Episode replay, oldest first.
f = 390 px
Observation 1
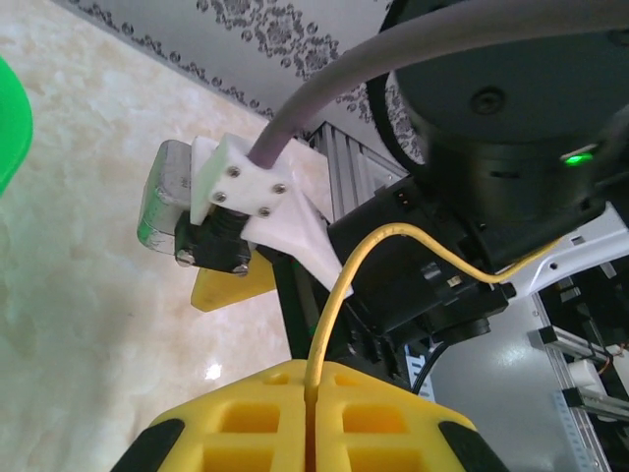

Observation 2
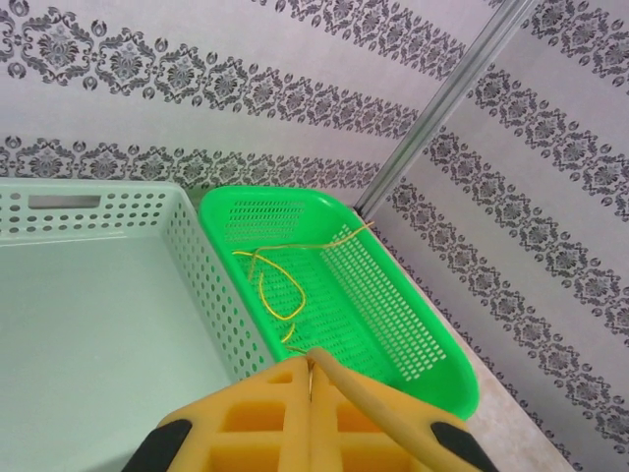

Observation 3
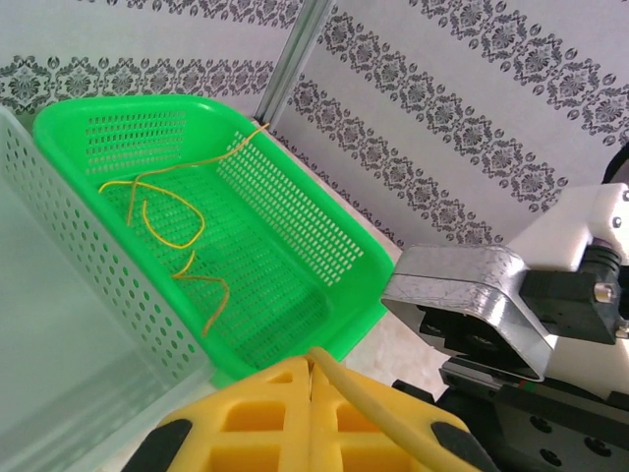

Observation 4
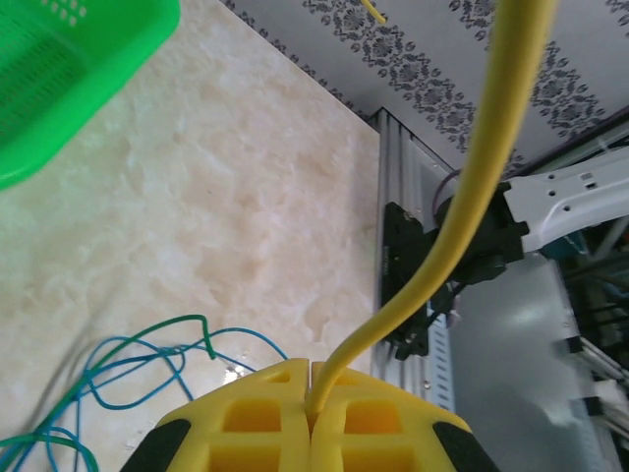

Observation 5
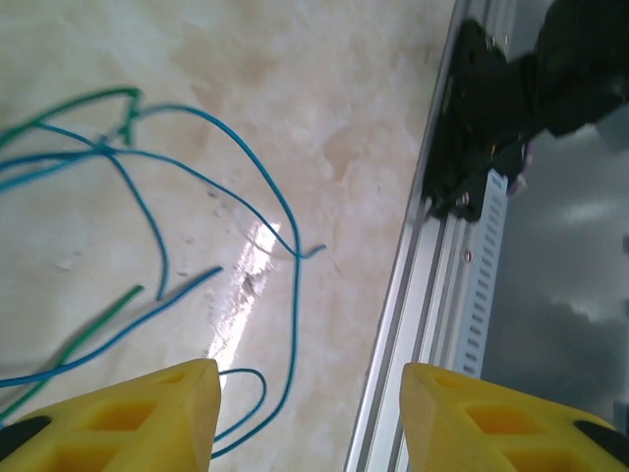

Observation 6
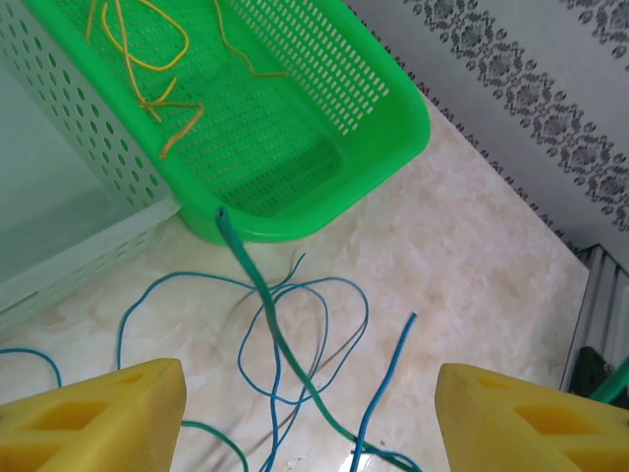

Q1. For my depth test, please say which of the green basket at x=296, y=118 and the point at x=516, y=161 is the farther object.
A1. the point at x=516, y=161

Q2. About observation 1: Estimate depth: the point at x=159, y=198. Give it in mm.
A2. around 120 mm

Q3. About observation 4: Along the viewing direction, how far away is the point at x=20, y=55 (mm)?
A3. around 281 mm

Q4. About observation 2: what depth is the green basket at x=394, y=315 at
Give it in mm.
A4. around 552 mm

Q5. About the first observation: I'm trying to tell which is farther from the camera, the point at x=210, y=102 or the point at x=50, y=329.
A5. the point at x=210, y=102

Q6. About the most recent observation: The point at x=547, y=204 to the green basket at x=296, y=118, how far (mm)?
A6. around 454 mm

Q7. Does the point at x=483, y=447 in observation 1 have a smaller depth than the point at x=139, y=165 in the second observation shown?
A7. yes

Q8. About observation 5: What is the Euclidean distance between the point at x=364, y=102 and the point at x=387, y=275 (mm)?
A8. around 131 mm

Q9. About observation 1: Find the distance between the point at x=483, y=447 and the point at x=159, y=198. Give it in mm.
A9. around 105 mm

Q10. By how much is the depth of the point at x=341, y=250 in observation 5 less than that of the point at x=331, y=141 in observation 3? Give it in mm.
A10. 511 mm

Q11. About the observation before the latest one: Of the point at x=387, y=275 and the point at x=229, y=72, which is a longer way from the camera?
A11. the point at x=387, y=275

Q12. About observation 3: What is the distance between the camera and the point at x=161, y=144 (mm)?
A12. around 508 mm

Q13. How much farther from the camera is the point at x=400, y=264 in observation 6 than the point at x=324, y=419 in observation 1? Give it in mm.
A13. 332 mm

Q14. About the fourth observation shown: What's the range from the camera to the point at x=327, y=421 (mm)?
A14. around 64 mm

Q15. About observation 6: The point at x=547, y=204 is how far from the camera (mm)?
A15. around 618 mm

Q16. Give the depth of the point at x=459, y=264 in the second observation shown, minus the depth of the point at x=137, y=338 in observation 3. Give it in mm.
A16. 425 mm

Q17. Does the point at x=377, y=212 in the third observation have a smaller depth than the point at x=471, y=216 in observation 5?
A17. no

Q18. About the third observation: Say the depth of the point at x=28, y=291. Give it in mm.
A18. around 342 mm

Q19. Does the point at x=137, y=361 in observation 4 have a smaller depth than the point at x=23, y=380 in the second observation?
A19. yes

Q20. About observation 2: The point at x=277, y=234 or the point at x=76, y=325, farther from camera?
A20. the point at x=277, y=234

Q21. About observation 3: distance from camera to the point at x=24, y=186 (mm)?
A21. around 384 mm

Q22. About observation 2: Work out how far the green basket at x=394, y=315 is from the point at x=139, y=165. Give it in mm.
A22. around 399 mm

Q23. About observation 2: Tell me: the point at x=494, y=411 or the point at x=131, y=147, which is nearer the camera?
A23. the point at x=131, y=147

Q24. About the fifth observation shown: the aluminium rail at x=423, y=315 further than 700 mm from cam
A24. no

